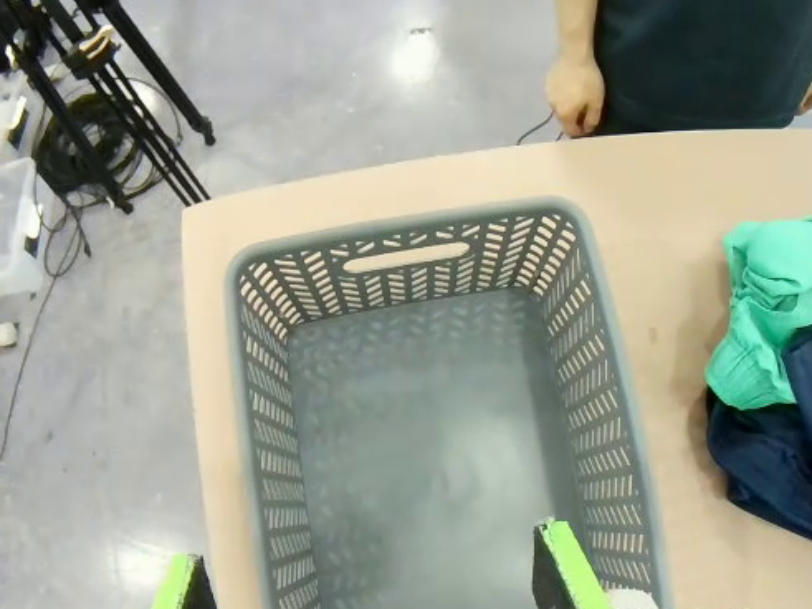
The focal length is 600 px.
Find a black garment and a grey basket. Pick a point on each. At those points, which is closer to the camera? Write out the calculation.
Black garment: pixel (702, 48), depth ≈ 53.9 cm
Grey basket: pixel (437, 393), depth ≈ 44.6 cm
Comparison: 44.6 < 53.9
Closer to the camera: grey basket
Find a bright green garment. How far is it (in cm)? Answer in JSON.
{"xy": [786, 263], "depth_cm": 34.7}
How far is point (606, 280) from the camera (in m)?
0.333
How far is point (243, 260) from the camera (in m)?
0.349
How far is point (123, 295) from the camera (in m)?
1.441
